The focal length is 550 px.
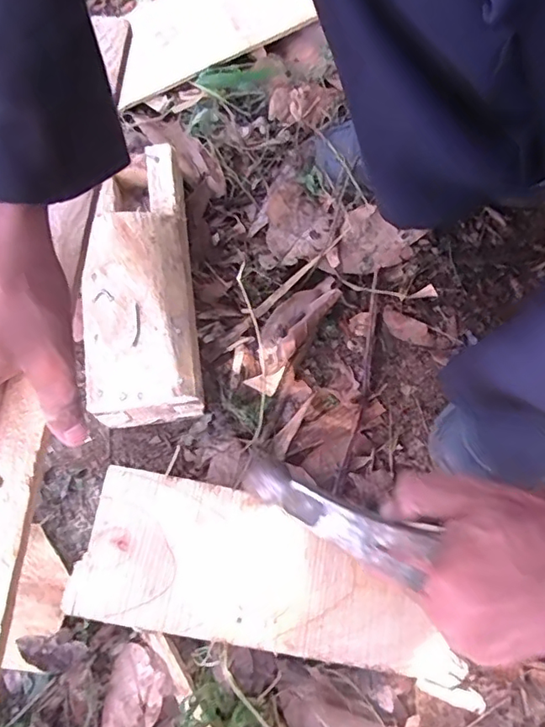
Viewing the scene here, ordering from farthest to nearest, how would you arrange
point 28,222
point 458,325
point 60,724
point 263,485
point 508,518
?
point 458,325 → point 60,724 → point 263,485 → point 508,518 → point 28,222

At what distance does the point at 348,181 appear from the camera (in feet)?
1.840

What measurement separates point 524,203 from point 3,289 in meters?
0.537

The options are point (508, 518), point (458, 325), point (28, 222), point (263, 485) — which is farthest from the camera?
point (458, 325)

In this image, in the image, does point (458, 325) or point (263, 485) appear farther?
point (458, 325)

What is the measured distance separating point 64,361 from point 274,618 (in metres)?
0.294

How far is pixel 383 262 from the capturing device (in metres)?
0.560

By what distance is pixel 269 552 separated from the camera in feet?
1.537

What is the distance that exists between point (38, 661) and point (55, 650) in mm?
14

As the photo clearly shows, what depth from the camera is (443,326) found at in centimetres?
55.4

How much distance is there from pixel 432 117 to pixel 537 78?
0.077 m

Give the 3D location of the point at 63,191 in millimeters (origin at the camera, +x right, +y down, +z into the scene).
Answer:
(-96, -79, 253)

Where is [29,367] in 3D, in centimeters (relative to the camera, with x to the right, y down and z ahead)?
(-11.5, 0.2, 26.1)

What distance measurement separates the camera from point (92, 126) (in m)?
0.264

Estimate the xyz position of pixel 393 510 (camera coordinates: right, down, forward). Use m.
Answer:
(0.065, 0.079, 0.297)

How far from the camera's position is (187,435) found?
1.674 ft

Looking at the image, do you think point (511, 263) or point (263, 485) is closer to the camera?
point (263, 485)

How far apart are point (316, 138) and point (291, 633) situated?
0.486 metres

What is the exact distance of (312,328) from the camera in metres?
0.533

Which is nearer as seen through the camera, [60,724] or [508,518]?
[508,518]

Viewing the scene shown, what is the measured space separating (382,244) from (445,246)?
0.066 metres

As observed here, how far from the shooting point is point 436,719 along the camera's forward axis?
17.68 inches

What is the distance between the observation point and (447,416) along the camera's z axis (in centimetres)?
50.1
